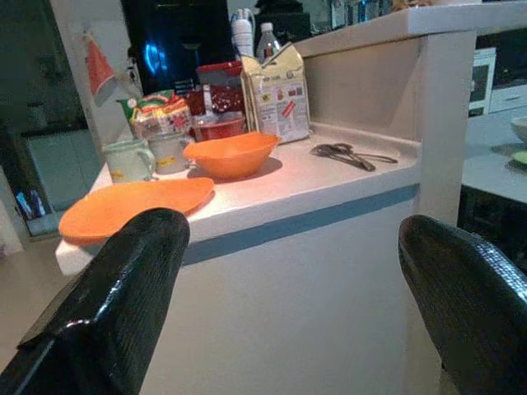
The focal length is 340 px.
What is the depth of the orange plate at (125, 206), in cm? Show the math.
Physical size ≈ 22.9 cm
Edges: (58, 227), (212, 181)
Size in pixels = √((212 − 58)² + (227 − 181)²) = 161 px
Depth = focal length × physical size / size in pixels = 340 × 22.9 / 161 = 48.4 cm
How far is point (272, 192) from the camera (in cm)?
53.5
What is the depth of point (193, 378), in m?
0.564
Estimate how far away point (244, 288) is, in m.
0.541
